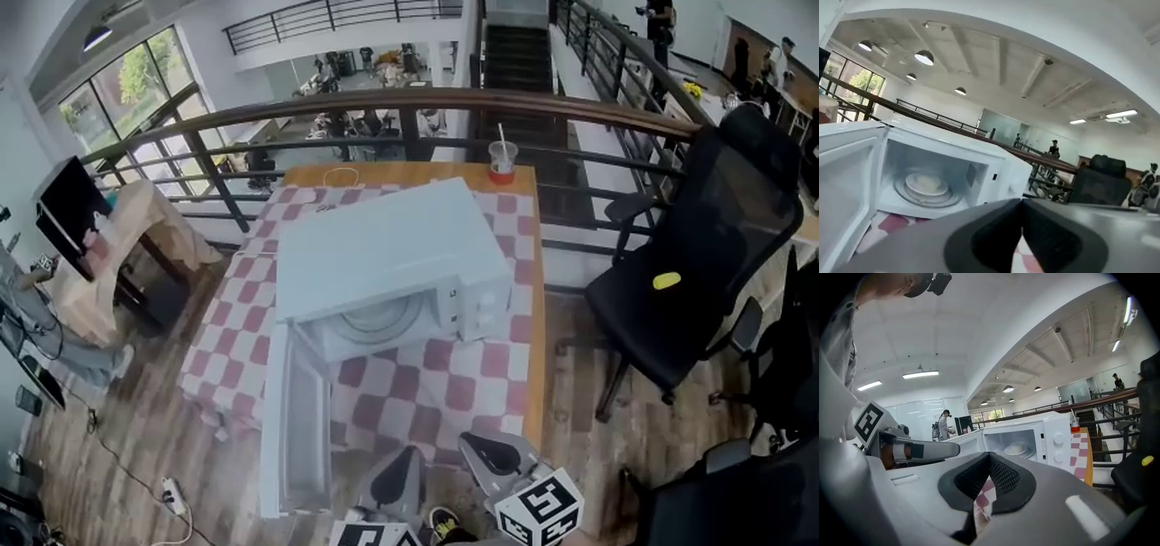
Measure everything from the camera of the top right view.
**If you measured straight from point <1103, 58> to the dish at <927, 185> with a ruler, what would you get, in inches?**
about 80.5 inches

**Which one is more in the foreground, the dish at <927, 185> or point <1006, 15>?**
the dish at <927, 185>

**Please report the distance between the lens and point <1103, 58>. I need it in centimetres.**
about 110.6 centimetres

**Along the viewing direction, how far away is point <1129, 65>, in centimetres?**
about 106.8 centimetres

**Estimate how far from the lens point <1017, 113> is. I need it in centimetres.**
about 586.1 centimetres

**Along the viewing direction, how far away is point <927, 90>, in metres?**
about 5.618 metres

